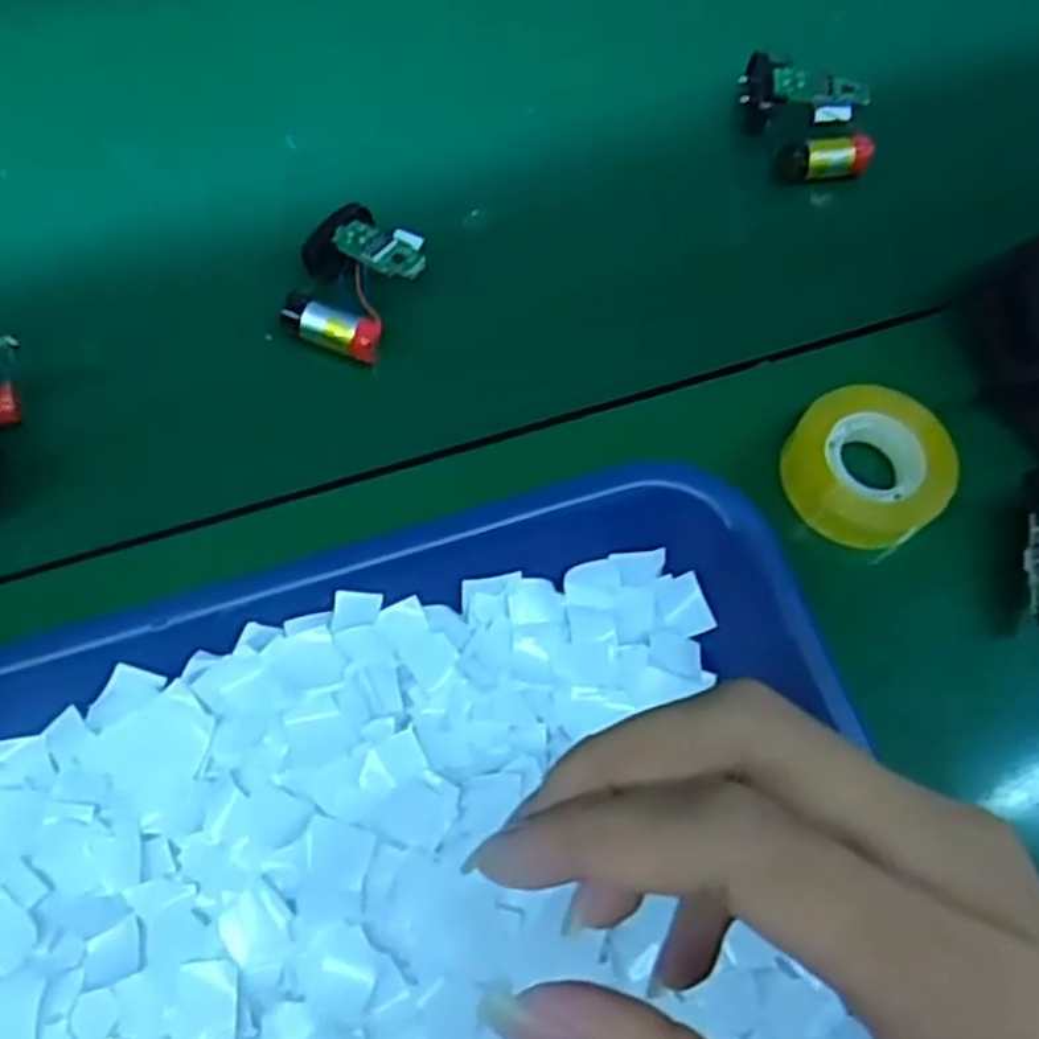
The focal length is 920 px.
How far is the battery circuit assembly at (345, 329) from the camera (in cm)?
34.6
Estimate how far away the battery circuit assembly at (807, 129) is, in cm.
40.1
